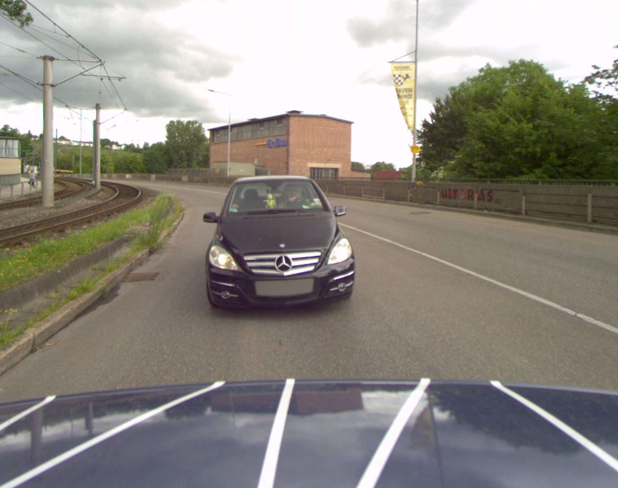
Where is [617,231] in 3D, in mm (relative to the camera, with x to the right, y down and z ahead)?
(7041, -350, 9531)

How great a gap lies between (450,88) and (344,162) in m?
22.0

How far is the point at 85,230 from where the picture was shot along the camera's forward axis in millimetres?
11062

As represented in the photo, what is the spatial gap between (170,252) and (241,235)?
4.82 meters

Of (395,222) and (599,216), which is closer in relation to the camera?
(599,216)

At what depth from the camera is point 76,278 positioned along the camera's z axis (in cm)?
588

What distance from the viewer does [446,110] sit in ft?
91.6

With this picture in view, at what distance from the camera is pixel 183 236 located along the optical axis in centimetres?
1154

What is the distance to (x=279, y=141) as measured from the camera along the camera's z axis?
49.7 m

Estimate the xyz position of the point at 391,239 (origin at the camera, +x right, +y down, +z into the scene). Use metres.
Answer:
(2.02, -0.16, 10.09)

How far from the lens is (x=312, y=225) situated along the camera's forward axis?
5334 millimetres

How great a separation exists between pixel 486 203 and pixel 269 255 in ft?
37.1

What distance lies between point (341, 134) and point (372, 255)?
156 feet

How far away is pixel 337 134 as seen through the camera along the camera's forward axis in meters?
52.6

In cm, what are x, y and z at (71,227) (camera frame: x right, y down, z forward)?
(-707, -51, 1164)

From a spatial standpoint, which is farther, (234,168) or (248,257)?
(234,168)

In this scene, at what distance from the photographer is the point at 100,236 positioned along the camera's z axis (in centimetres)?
886

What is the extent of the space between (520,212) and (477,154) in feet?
34.0

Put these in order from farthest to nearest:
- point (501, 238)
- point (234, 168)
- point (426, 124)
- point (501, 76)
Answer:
1. point (234, 168)
2. point (501, 76)
3. point (426, 124)
4. point (501, 238)

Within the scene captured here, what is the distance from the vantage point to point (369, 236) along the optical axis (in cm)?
1061

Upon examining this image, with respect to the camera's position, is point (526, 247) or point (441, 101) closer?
point (526, 247)

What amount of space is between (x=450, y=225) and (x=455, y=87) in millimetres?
26385

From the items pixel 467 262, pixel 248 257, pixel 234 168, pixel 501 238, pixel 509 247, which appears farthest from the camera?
pixel 234 168
